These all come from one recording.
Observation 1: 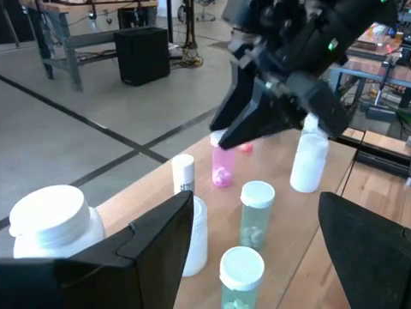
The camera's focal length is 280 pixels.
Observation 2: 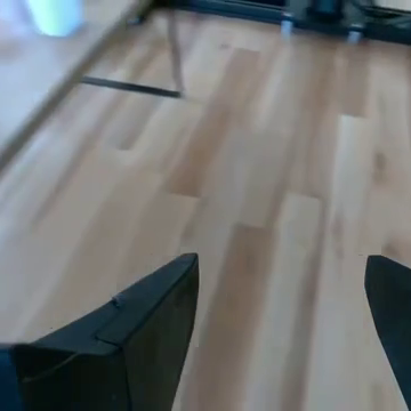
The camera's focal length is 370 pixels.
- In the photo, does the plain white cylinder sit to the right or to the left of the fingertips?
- Left
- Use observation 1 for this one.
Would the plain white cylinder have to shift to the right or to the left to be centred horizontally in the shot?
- Left
